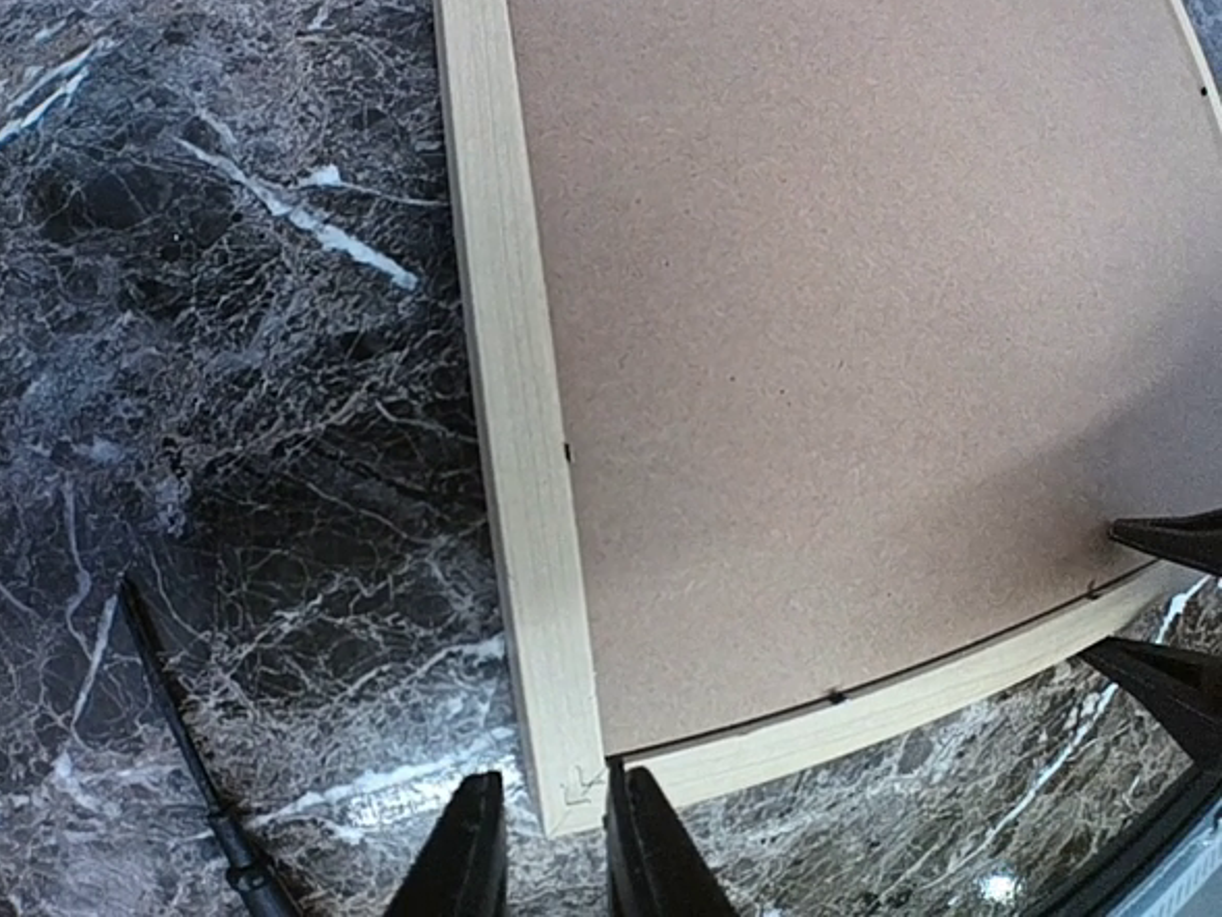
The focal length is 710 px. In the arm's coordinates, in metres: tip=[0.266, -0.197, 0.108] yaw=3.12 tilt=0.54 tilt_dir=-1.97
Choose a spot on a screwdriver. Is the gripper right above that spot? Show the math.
Screwdriver: pixel (252, 876)
Going straight down, the gripper lands at: (479, 648)
Offset right in the picture ~ -0.068 m
Offset up in the picture ~ -0.064 m
Picture right, in the arm's axes = (cos(yaw), sin(yaw)) = (cos(3.12), sin(3.12)) = (-1.000, 0.022)
Picture up, in the arm's axes = (-sin(yaw), cos(yaw)) = (-0.022, -1.000)
Move = offset right * picture right + offset up * picture up = -0.068 * (-1.000, 0.022) + (-0.064) * (-0.022, -1.000) = (0.069, 0.063) m
New position = tip + move = (0.266, -0.197) + (0.069, 0.063) = (0.335, -0.134) m
Length of the move = sqrt(0.069**2 + 0.063**2) = 0.093 m
Lined up (within 0.02 m)? 0.093 >= 0.02, so no
